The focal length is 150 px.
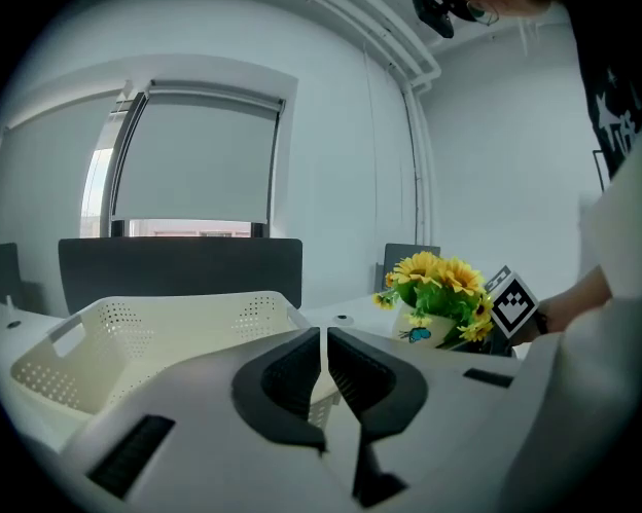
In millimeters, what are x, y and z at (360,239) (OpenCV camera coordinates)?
(197, -87, 756)

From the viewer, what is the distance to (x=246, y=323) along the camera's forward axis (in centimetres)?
27.7

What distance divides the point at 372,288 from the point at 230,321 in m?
0.749

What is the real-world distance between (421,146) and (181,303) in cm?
167.6

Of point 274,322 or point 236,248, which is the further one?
point 236,248

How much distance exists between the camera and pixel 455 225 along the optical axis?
1047mm

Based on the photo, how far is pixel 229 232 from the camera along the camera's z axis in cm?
69.3

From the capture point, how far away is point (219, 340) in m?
0.252

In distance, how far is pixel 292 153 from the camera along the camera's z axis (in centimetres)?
50.7

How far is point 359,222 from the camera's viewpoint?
74.3 cm

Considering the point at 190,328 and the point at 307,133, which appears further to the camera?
the point at 307,133

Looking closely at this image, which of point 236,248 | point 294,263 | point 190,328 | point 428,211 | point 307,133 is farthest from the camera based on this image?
point 428,211

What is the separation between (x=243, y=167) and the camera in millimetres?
591

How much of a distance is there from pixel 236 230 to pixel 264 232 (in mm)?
150

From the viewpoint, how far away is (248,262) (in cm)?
40.0

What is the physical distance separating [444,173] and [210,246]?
171.2 cm

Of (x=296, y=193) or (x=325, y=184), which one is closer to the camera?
(x=296, y=193)

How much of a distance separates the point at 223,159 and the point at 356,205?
641mm

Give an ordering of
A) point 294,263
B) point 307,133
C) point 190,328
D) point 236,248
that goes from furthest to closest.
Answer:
point 307,133, point 294,263, point 236,248, point 190,328

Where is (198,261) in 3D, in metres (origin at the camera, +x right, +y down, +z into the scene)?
(-0.308, 0.014, 0.331)

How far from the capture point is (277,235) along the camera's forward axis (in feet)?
2.032

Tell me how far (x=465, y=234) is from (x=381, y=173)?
896 mm

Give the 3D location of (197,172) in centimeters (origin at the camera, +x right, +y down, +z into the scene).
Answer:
(-50.9, -34.5, 48.9)
